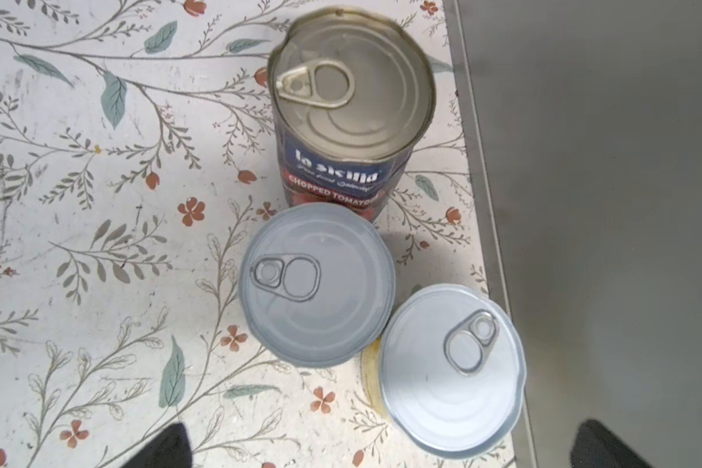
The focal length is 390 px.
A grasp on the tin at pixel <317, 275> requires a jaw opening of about 2.9 in.
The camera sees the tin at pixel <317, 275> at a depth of 7.4 in.
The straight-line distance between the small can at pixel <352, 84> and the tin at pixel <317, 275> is 3.3 in.
